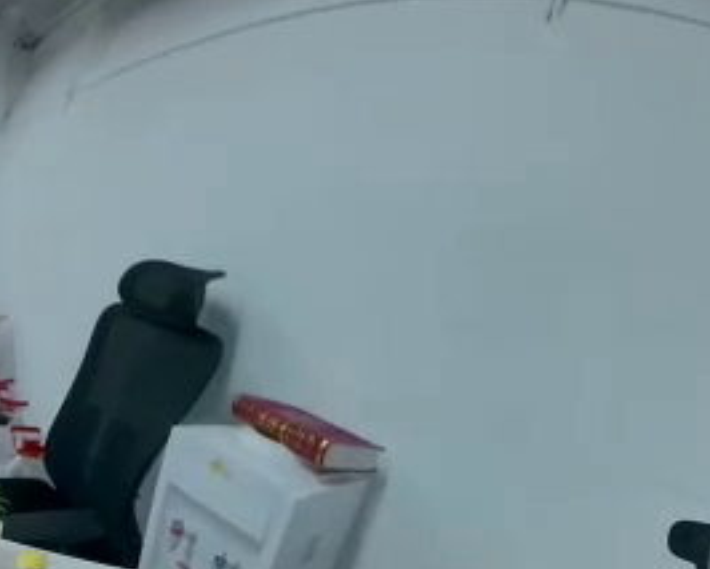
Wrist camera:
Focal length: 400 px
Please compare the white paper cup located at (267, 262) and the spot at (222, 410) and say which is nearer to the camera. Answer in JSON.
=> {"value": null}
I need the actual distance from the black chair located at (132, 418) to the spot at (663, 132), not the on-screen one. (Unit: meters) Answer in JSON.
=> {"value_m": 1.346}
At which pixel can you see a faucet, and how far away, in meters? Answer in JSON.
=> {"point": null, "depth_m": null}
